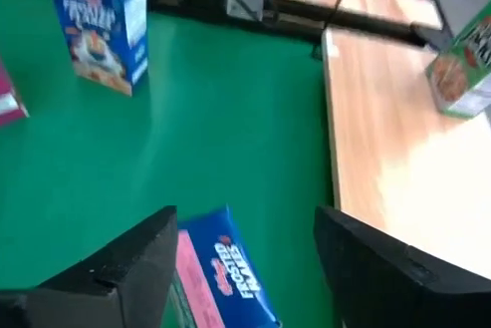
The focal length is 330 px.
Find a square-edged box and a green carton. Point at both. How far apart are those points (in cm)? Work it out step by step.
Square-edged box: pixel (102, 15), depth ≈ 28.9 cm
Green carton: pixel (489, 60), depth ≈ 31.2 cm
Difference in the image plane ≈ 36.8 cm
Depth difference = 31.2 − 28.9 = 2.3 cm
Distance = √(difference in the image plane² + depth difference²) = √(36.8² + 2.3²) = 36.9 cm
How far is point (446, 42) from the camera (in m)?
0.474
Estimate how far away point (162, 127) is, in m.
0.355
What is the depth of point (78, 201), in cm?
30.1
